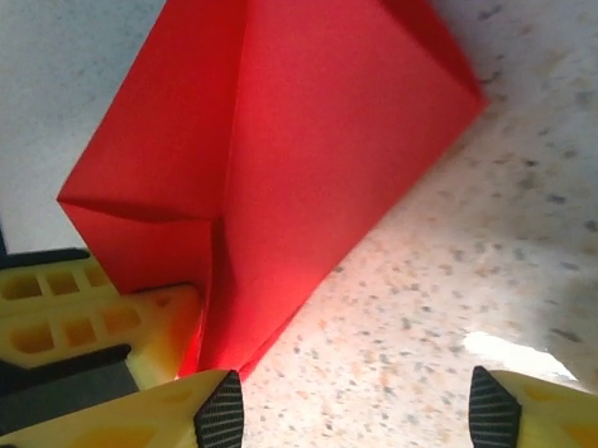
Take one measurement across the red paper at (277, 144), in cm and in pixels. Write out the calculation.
True span ≈ 7.3 cm
Edges: (150, 31), (370, 226)
Span in pixels = sqrt((370 - 150)^2 + (226 - 31)^2) = 294 px
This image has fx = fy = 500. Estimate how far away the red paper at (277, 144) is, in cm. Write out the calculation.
Depth = focal length * true span / span in pixels = 500 * 7.3 / 294 = 12.4 cm
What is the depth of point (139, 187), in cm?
13.7
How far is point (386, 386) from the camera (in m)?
0.137
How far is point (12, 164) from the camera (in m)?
0.489
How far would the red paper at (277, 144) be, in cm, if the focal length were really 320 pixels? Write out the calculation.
Depth = focal length * true span / span in pixels = 320 * 7.3 / 294 = 7.9 cm
